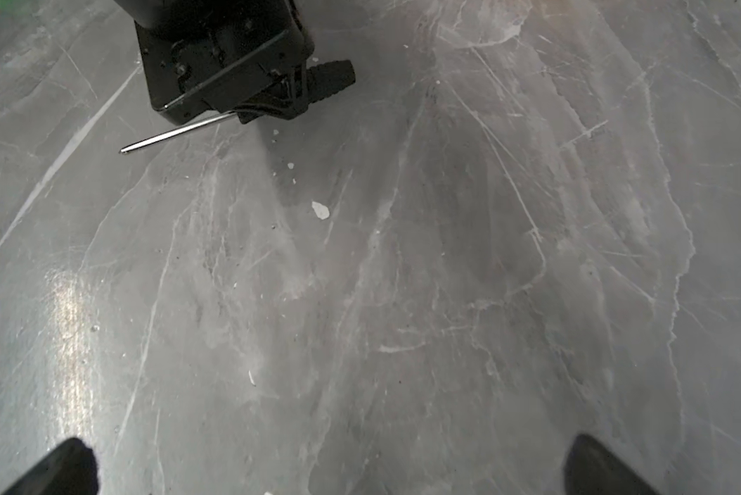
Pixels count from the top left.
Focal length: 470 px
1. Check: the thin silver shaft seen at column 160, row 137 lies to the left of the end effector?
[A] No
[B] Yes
B
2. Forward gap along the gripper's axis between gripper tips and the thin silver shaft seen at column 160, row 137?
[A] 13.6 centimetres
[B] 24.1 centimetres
B
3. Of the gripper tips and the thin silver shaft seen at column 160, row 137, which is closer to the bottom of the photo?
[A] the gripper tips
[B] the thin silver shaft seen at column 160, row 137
A
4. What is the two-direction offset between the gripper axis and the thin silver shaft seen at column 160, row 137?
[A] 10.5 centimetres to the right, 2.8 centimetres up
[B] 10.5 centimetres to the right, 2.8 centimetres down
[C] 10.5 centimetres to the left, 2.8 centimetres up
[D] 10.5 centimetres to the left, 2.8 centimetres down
D
